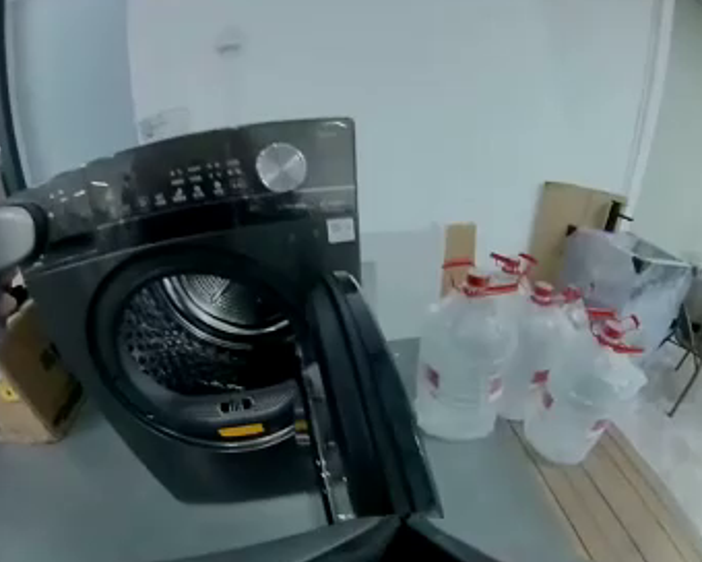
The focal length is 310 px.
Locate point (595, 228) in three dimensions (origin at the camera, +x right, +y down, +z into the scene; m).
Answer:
(1.320, -0.371, 1.445)

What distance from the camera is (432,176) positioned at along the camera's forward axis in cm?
134.0

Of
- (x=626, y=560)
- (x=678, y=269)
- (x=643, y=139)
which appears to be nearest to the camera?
(x=626, y=560)

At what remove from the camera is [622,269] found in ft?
3.489

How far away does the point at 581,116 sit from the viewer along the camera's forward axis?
1242 mm

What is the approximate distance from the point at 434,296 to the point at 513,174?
2.260 ft

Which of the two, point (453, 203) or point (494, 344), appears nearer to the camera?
point (494, 344)

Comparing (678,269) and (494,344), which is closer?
(494,344)

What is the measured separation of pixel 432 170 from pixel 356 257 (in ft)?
3.235

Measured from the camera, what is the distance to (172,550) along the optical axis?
61.4 centimetres

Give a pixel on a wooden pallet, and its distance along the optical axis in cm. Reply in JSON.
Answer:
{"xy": [641, 501], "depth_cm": 59.6}

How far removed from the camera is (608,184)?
138.2cm

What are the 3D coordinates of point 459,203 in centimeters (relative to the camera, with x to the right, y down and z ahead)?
(47.9, -36.9, 139.3)

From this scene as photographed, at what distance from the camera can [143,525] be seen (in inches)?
26.77

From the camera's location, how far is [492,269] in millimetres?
1533

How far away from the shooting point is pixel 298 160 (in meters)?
0.433

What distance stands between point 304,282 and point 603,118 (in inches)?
67.51

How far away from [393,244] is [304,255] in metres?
0.807

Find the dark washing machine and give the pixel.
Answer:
(215, 337)
